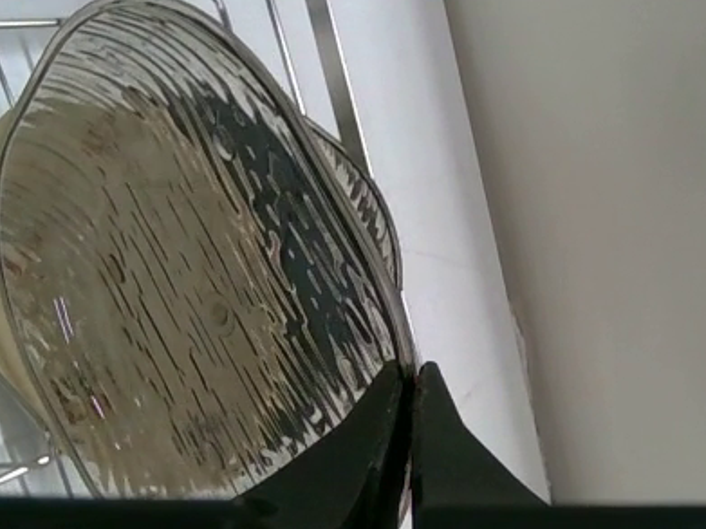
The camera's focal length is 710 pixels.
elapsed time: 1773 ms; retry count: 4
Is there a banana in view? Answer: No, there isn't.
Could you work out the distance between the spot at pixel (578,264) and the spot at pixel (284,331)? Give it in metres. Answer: 0.367
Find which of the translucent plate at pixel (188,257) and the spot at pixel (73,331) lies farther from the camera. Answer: spot at pixel (73,331)
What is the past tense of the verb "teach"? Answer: Taught
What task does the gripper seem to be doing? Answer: Handling a clear dish at a rack
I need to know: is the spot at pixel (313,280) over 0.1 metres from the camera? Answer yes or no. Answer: yes
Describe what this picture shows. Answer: A dark two-fingered gripper is at the rim of a clear, ridged round dish standing in a metal wire rack, next to a white surface and a plain wall.
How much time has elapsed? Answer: The elapsed time is 1773 ms.
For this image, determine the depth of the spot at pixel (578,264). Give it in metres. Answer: 0.492
